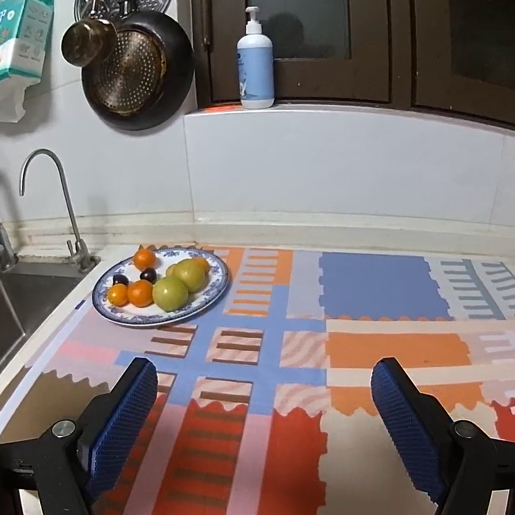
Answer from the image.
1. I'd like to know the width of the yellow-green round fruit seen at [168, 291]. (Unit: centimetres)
around 4.8 cm
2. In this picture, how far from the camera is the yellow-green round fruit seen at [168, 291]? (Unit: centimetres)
around 42.2 cm
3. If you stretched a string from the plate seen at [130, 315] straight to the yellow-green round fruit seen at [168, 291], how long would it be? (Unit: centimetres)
around 6.7 cm
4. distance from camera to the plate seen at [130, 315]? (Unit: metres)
around 0.423 m
